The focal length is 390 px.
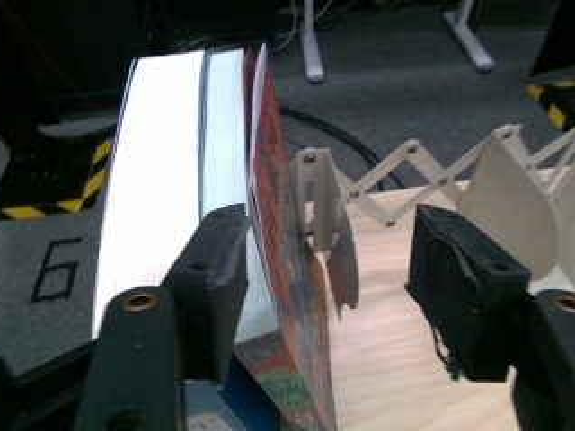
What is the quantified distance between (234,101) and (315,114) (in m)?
1.417

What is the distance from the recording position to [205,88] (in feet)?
0.635

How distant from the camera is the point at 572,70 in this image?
1.574 m

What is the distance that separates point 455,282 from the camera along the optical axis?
0.079 metres

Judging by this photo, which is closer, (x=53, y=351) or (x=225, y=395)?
(x=225, y=395)

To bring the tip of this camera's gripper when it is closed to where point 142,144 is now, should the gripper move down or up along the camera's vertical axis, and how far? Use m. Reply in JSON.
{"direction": "up", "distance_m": 0.037}

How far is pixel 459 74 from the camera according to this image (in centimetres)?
164.9

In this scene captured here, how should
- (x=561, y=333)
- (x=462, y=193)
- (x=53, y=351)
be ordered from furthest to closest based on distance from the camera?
(x=53, y=351)
(x=462, y=193)
(x=561, y=333)

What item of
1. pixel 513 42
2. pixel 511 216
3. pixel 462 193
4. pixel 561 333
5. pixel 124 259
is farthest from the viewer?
pixel 513 42

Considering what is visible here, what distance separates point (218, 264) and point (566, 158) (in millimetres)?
360

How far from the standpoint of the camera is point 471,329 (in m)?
0.074

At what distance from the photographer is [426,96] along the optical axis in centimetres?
157.1

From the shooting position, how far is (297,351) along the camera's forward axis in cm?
15.3

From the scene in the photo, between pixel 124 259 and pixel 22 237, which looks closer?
pixel 124 259

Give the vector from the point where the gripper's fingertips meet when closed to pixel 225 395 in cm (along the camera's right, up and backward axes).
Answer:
(-3.3, -5.3, -1.8)

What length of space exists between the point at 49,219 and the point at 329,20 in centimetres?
162.7

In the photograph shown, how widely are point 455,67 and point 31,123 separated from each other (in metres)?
1.649

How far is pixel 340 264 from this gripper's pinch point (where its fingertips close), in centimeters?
18.9

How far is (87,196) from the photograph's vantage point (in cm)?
129.1

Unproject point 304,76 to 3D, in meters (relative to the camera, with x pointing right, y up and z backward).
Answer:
(0.077, 0.616, -1.724)

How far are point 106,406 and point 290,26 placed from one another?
2.168 meters

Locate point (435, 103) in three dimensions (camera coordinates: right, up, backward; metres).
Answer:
(0.593, 0.448, -1.540)

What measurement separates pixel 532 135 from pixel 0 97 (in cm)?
172.6

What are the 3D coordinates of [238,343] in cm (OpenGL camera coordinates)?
(-1.4, -3.7, -11.3)

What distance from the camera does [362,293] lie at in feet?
1.245

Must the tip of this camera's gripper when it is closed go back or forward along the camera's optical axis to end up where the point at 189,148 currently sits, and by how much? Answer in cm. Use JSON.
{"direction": "forward", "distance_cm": 5.0}

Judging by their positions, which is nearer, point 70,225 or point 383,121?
point 70,225
